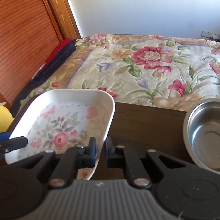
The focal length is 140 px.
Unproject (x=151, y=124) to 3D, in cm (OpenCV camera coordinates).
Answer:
(7.3, 2.6, 24.2)

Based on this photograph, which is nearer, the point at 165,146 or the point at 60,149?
the point at 60,149

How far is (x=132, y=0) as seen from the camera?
4.448 feet

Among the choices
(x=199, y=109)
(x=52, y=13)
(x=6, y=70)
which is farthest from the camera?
(x=52, y=13)

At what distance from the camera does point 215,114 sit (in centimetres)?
19.4

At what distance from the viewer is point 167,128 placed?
0.231 meters

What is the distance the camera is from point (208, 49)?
0.777 meters

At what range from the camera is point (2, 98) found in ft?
2.193

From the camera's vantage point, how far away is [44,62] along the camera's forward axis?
3.094 feet

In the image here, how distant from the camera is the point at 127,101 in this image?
656mm

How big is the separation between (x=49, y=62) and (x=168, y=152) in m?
0.970

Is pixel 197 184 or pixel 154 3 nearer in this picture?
pixel 197 184

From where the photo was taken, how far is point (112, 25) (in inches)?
68.04

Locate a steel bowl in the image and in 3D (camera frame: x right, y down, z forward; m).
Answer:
[215, 134], at (0.183, 0.043, 0.195)

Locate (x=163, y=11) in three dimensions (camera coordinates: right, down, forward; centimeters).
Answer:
(66.6, -117.1, 133.0)

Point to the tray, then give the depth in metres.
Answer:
[64, 122], 0.180 metres

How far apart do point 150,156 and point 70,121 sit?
121 mm

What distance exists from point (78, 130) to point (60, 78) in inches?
28.75

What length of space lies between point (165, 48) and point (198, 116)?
84.4cm
